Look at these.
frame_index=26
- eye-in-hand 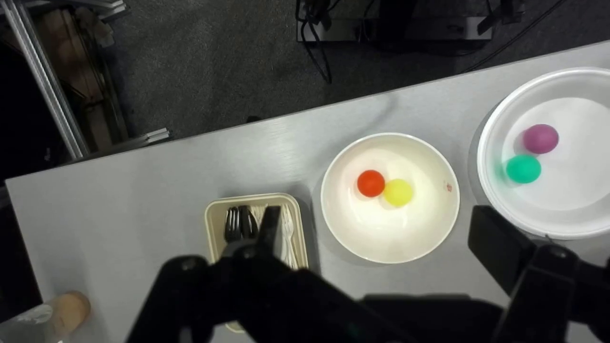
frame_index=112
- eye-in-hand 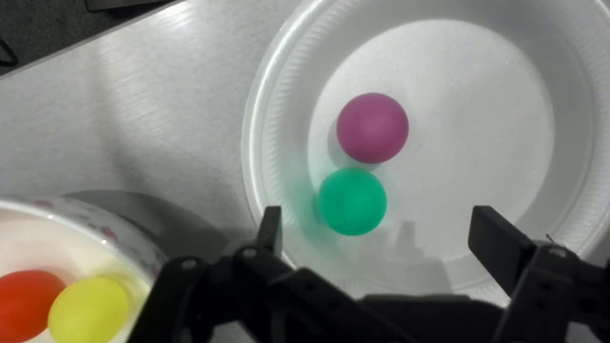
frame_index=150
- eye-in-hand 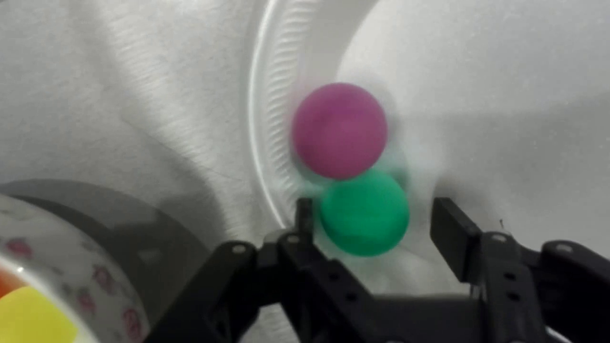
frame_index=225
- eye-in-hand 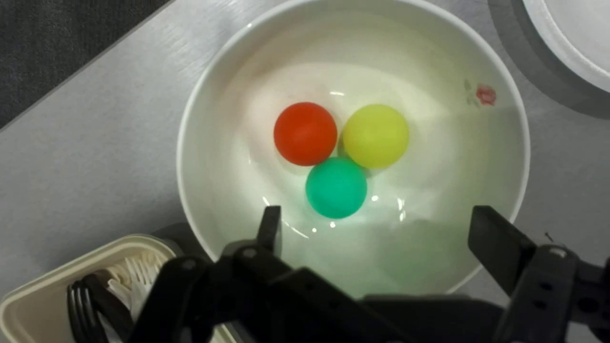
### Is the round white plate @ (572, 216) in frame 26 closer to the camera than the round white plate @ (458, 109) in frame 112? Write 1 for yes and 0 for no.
0

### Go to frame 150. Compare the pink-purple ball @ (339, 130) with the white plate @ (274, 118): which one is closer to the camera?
The pink-purple ball.

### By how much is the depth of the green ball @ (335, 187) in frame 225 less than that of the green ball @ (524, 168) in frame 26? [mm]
248 mm.

